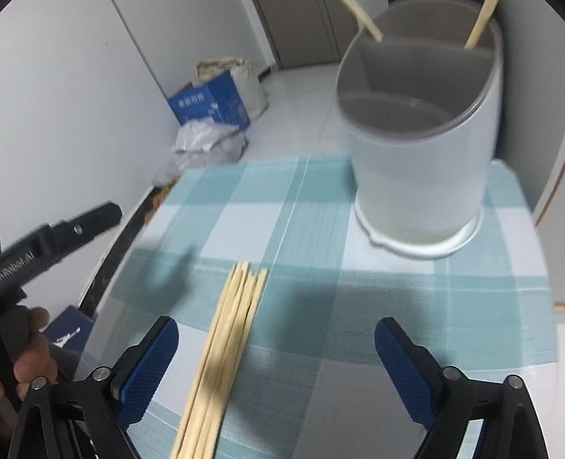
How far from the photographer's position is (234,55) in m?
1.651

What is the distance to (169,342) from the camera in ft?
0.304

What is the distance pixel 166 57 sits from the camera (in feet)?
3.569

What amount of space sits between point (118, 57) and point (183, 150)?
2.034ft

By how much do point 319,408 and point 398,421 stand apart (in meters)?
0.051

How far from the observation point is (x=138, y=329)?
20.5cm

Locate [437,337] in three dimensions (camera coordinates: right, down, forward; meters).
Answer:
(0.102, 0.069, 0.134)

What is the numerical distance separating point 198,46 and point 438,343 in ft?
6.040

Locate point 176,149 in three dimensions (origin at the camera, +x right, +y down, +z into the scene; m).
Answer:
(-0.540, -0.420, 1.199)

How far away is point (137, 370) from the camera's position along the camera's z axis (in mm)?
66

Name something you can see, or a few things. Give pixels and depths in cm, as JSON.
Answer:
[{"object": "checked cloth", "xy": [312, 225], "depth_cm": 23.2}, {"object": "chopsticks", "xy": [216, 368], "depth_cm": 16.1}, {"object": "holder", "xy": [422, 142], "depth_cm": 10.6}]

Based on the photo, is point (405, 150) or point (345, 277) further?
point (345, 277)

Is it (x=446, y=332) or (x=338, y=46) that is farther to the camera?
(x=338, y=46)

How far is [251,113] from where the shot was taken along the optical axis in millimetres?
1435

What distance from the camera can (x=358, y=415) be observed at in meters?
0.119

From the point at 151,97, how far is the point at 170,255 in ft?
3.913

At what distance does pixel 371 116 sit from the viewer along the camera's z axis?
135 mm

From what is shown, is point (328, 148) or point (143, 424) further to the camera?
point (328, 148)
